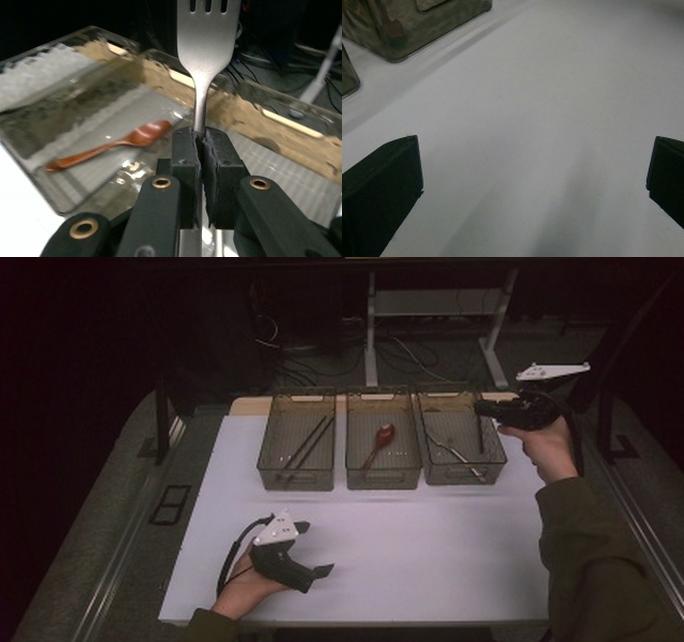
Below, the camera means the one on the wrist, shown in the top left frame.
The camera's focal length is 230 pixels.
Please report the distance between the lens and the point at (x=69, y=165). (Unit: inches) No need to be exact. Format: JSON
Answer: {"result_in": 13}
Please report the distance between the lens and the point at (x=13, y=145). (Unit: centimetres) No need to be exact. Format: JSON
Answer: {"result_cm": 32}
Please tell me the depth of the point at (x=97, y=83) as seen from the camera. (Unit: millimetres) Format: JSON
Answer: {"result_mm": 373}
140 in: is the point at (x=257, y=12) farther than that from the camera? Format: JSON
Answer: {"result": false}
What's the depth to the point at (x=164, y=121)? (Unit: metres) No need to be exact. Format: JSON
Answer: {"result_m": 0.35}
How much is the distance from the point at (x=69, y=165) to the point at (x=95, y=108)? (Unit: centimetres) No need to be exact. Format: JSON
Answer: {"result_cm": 11}
